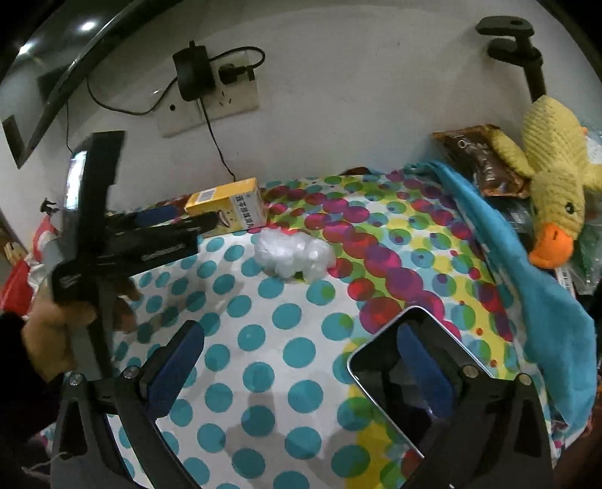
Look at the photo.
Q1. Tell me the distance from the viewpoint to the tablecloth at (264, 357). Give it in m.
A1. ~0.164 metres

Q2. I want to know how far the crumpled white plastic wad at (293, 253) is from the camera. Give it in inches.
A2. ~7.6 inches

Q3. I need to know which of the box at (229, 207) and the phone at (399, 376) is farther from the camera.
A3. the box

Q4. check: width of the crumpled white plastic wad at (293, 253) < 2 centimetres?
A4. no

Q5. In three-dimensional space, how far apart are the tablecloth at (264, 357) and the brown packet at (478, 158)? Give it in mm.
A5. ~285 millimetres

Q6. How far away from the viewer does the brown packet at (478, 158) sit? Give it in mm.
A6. ~179 millimetres

